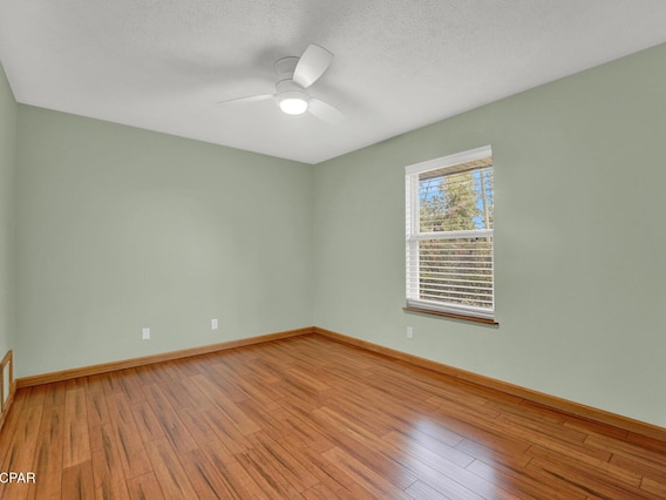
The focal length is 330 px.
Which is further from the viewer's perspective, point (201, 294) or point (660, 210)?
point (201, 294)

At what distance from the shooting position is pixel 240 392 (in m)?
2.86

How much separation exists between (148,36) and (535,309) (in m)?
3.38

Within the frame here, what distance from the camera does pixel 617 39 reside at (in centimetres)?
212

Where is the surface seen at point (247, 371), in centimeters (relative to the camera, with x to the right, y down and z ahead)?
(-86, 123, 336)

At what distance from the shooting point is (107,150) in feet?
11.0

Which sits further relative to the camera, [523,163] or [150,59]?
[523,163]

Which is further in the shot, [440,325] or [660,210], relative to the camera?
[440,325]

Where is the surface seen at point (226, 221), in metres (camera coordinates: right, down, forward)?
(-1.34, -0.36, 4.16)

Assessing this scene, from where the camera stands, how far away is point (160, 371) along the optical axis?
11.0 feet

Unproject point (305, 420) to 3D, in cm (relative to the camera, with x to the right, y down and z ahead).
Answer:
(-20, 123, 240)

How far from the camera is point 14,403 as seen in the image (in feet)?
8.52

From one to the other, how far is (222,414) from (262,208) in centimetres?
270

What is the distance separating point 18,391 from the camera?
2.80 metres

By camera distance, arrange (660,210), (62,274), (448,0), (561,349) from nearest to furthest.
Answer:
(448,0)
(660,210)
(561,349)
(62,274)

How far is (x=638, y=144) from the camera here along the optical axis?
2.27 metres

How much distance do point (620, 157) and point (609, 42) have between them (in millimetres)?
744

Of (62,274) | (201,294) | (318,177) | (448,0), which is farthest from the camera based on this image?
(318,177)

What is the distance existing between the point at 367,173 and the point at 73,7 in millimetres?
3087

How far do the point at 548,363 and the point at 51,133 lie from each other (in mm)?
4772

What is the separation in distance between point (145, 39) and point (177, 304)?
104 inches

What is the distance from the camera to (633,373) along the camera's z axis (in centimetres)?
228

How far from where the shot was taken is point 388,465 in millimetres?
1907
